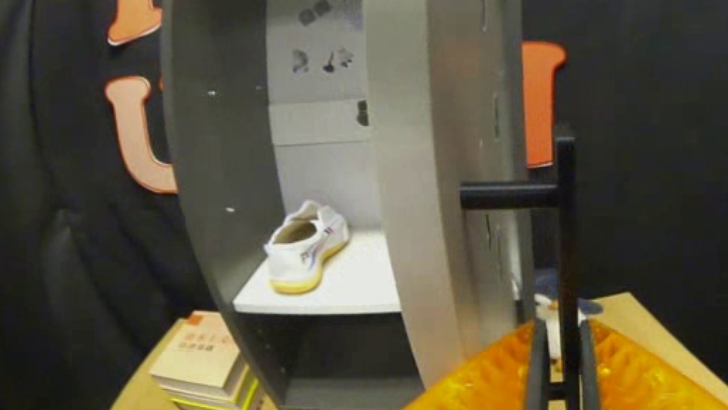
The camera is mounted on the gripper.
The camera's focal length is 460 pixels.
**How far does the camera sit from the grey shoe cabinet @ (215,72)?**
It's 52.8 cm away.

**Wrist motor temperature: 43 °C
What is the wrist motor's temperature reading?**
The wrist motor temperature reads 43 °C.

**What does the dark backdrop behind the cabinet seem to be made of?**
It seems to be made of black fabric.

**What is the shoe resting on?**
A white shelf inside a cabinet

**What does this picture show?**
A white shoe with a yellow sole sits on a shelf in a grey cabinet, with a stack of books to the left, an orange gripper at the lower right and a black backdrop with orange shapes behind.

